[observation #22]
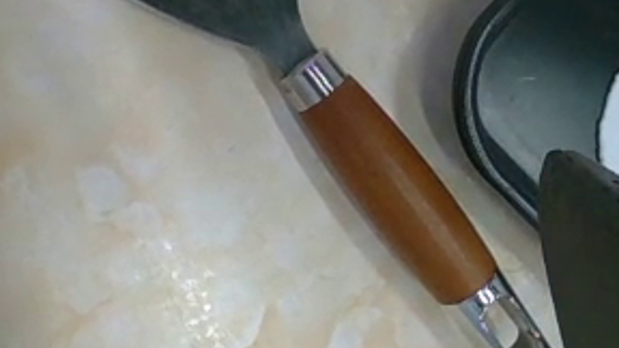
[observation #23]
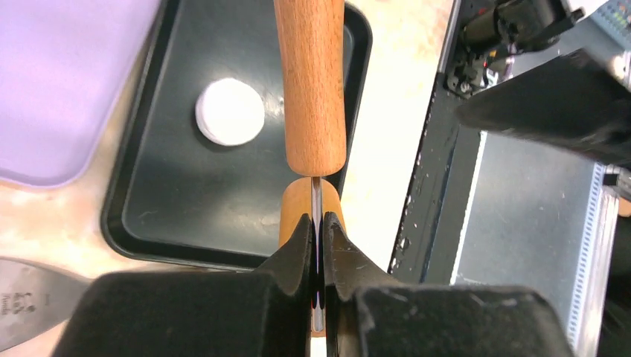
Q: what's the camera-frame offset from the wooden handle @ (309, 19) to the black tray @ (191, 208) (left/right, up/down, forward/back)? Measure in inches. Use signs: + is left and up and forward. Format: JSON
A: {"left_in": 5.3, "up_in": -3.5, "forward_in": 8.9}
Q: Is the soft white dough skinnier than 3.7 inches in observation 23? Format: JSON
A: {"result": true}
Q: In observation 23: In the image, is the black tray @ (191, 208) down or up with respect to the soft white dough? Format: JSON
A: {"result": "down"}
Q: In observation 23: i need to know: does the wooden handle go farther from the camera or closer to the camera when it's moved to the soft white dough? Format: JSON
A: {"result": "farther"}
